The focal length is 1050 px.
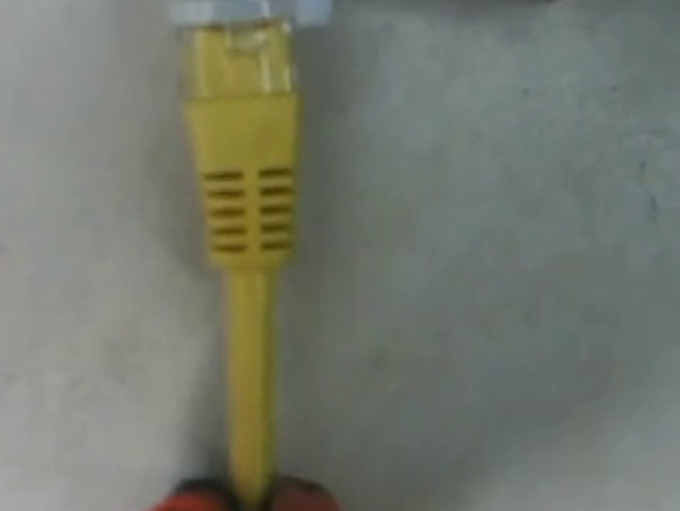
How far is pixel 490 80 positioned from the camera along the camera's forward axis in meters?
0.124

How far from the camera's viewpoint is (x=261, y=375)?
109mm

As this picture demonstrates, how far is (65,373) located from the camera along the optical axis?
0.117 meters

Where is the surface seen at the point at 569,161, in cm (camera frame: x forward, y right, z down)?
(12.6, 2.7, -1.1)

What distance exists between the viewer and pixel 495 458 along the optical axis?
128mm

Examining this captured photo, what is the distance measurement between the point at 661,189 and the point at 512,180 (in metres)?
0.018

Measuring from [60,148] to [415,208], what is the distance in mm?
41

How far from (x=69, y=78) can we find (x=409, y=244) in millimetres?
43

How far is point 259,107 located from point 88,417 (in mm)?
43

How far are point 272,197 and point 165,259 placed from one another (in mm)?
22

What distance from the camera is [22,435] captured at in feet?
0.383

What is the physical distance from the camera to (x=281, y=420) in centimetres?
12.2

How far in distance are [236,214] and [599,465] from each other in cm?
5.8

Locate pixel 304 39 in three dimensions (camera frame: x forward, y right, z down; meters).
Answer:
(0.119, -0.004, -0.024)

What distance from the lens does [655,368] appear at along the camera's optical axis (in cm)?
13.1

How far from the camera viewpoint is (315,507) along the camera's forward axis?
10.7 centimetres

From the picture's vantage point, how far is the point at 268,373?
11.0cm

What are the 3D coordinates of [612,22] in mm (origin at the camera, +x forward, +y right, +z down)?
(126, 31, -27)
